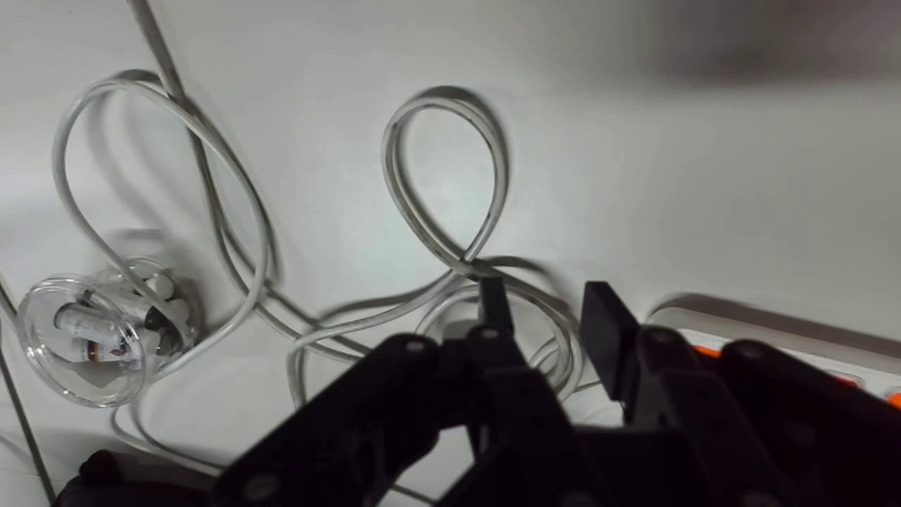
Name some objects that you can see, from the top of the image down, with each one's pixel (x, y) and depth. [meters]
- small glass vial: [138, 309]; 0.439 m
- white cable: [566, 371]; 0.400 m
- white power strip: [878, 373]; 0.324 m
- white cable: [150, 447]; 0.556 m

